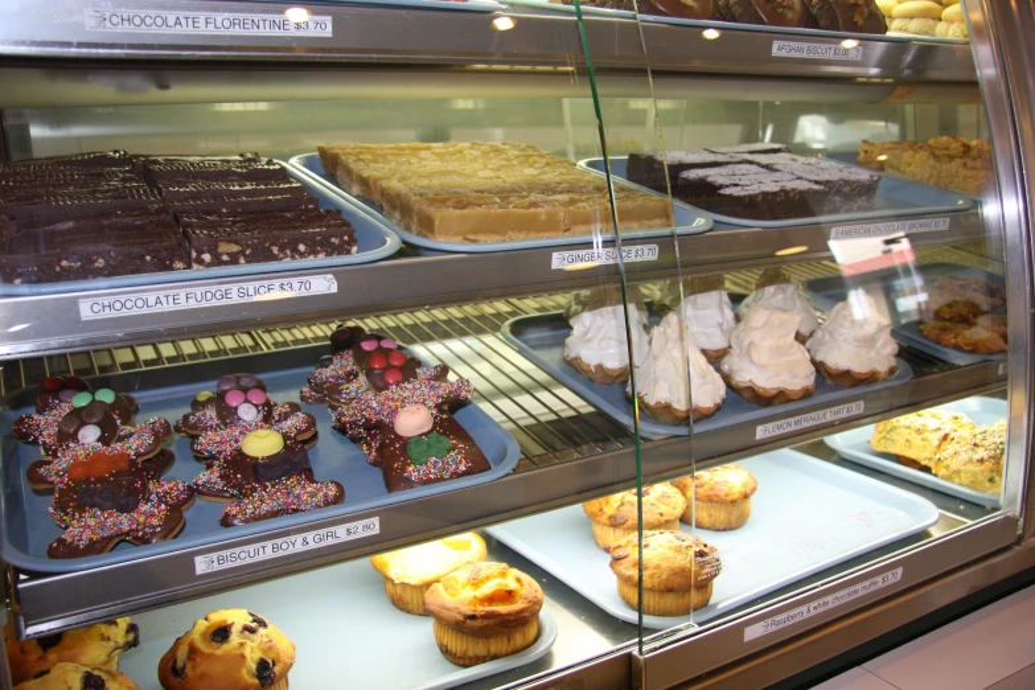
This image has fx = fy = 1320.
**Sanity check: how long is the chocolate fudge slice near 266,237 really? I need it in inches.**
3.9 in

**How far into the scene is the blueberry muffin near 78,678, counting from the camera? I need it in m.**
0.805 m

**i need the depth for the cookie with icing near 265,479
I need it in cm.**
83.0 cm

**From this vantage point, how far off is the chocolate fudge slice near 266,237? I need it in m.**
0.781 m

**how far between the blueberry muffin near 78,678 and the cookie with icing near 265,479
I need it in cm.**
16.4 cm

